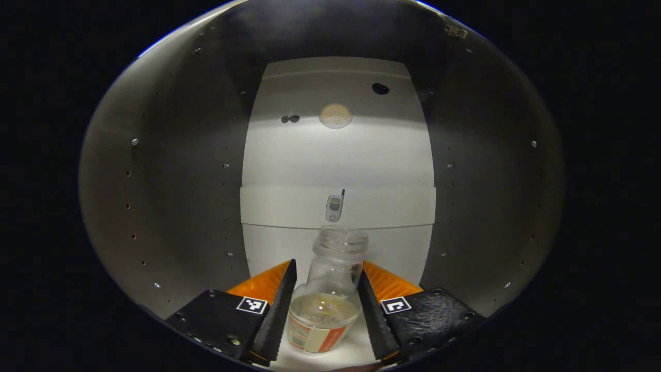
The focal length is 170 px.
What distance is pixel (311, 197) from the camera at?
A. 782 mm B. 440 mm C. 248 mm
C. 248 mm
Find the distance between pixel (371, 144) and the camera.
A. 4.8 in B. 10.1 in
B. 10.1 in
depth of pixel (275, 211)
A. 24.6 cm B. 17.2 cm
A. 24.6 cm
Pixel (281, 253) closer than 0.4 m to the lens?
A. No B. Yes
B. Yes
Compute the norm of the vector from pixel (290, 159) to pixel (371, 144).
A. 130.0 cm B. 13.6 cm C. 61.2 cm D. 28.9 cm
B. 13.6 cm
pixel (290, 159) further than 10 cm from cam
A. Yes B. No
A. Yes
